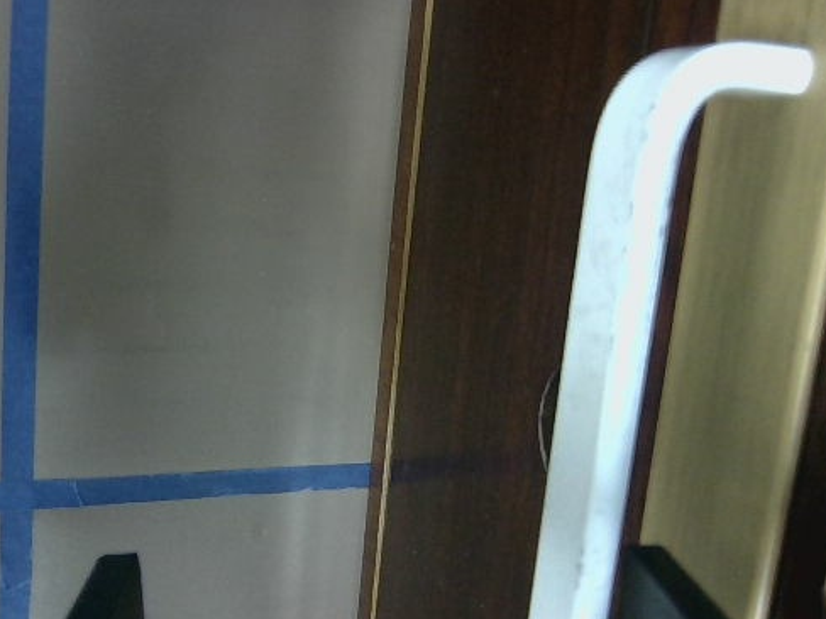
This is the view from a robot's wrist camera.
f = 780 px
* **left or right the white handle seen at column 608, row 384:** right
